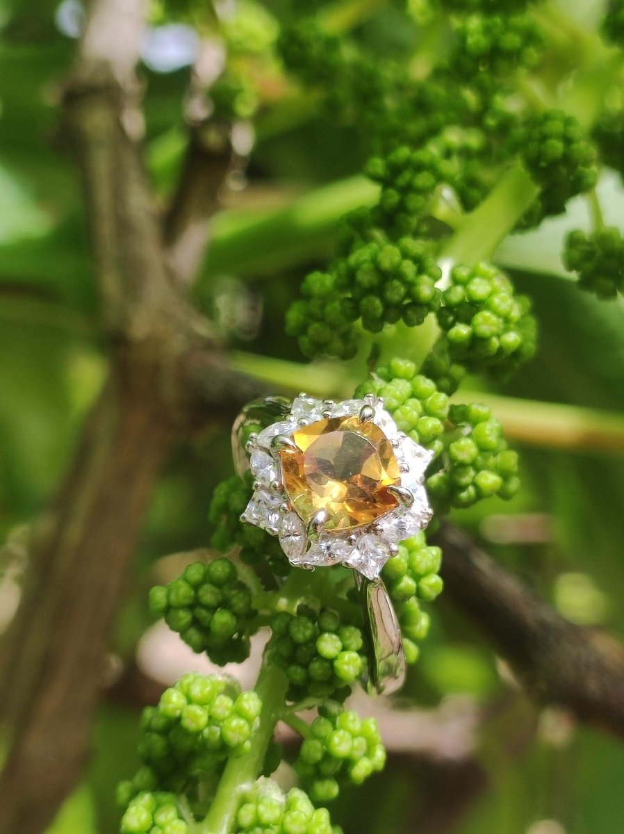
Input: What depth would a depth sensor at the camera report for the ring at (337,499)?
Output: 8.5 cm.
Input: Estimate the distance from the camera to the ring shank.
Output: 8.0 cm.
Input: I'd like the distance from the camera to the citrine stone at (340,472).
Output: 8.5 cm.
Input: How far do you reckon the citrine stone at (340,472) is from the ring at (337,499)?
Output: 0.2 cm.
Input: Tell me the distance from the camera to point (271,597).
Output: 8.6 cm.
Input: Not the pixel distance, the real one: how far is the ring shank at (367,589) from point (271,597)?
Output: 0.9 cm.
